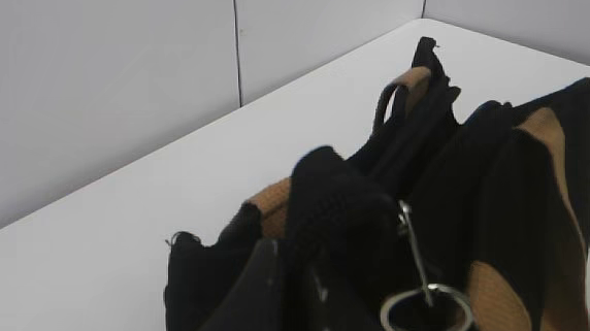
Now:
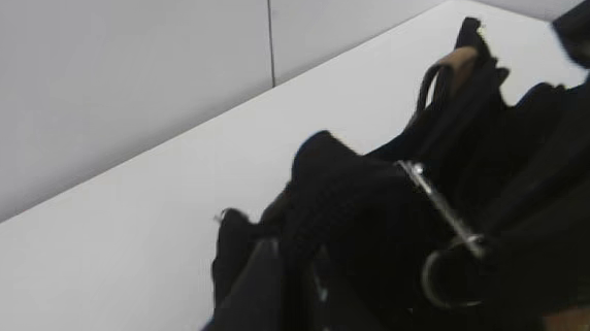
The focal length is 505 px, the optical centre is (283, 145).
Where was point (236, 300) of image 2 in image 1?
on the gripper
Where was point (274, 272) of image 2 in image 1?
on the gripper
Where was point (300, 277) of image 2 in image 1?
on the gripper
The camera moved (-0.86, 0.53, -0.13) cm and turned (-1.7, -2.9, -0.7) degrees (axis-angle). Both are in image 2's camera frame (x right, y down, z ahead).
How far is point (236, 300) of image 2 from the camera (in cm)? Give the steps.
In image 1: it moves with the camera, so can't triangulate
Estimated depth ≈ 8.9 cm
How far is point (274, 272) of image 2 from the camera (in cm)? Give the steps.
In image 1: it moves with the camera, so can't triangulate
Estimated depth ≈ 9.8 cm
